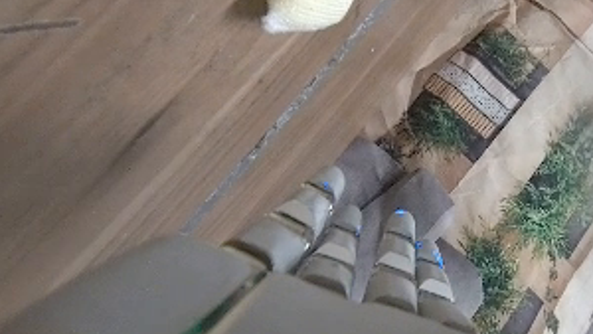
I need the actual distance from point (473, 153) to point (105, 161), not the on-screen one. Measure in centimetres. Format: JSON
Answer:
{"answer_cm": 48.1}
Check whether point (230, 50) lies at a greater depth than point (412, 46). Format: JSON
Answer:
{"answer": false}
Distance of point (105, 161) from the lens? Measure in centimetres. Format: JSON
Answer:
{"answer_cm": 21.0}
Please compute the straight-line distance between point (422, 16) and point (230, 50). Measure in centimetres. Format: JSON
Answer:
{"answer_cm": 32.9}
